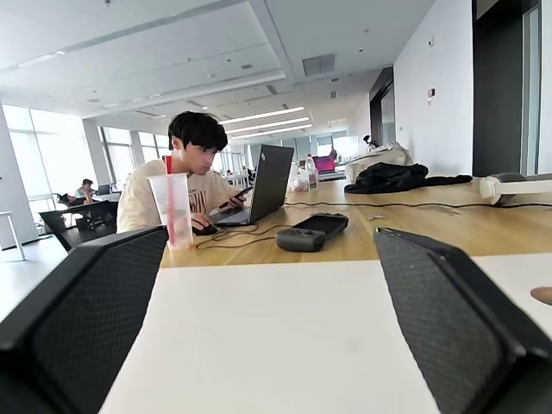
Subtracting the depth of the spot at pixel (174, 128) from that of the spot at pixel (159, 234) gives -768 mm.
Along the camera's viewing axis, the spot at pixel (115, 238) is 72 mm out.
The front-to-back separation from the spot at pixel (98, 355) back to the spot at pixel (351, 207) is 796 mm.
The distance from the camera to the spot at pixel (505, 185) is 567 mm.
